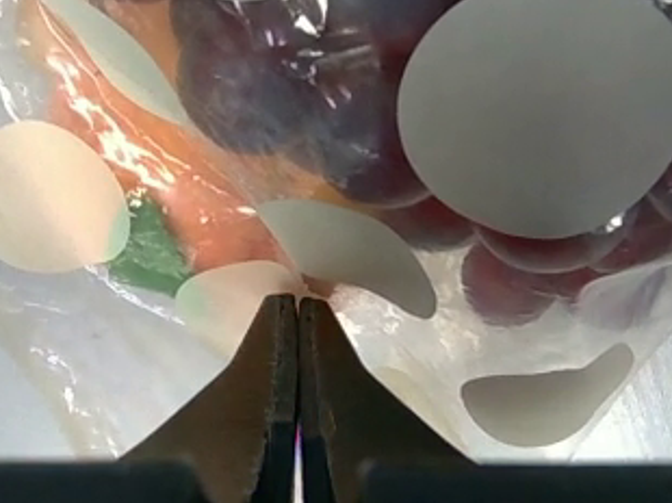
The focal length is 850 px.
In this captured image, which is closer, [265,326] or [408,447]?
[408,447]

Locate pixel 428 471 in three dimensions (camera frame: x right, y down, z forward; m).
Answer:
(0.004, 0.009, 0.035)

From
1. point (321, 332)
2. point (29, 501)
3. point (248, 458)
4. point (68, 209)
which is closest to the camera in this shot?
point (29, 501)

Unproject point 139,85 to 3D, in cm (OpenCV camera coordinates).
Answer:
(-2.5, -2.1, 10.7)

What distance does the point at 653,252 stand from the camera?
0.331ft

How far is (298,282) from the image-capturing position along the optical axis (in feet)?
0.439

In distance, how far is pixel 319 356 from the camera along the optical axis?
0.113 m

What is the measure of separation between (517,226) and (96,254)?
83 millimetres

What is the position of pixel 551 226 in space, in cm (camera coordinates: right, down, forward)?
(2.4, -0.3, 9.5)

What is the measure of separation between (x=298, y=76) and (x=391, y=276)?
0.037 m

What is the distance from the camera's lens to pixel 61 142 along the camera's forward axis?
0.138m

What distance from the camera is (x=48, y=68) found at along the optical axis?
0.426ft

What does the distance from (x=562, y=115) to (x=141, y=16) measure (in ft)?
0.158

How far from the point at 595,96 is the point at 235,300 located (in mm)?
77

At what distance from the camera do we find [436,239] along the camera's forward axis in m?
0.108

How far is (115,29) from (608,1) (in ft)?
0.183

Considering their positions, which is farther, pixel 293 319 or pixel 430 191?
pixel 293 319

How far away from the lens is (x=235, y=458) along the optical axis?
0.081 m

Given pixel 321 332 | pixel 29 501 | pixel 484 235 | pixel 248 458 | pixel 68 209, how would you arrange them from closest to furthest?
1. pixel 29 501
2. pixel 248 458
3. pixel 484 235
4. pixel 321 332
5. pixel 68 209

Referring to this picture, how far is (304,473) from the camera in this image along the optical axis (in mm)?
87

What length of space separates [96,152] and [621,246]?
84mm

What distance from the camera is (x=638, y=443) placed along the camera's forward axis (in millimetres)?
185

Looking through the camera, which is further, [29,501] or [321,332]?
[321,332]
